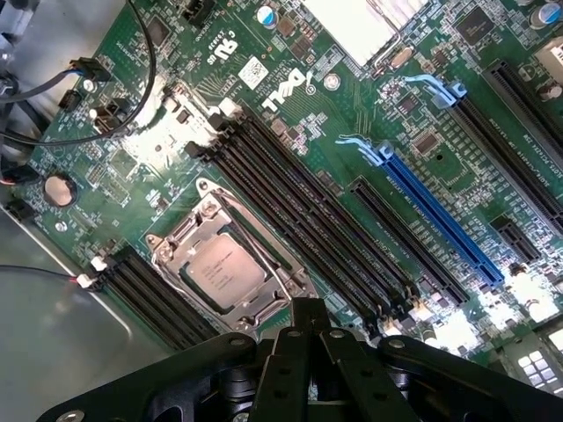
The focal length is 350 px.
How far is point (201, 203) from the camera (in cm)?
21.0
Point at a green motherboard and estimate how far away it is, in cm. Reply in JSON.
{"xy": [290, 98], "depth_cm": 18.4}
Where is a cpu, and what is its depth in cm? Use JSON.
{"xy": [225, 272], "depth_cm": 21.7}
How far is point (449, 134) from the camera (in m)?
0.173
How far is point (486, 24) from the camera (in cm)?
15.6
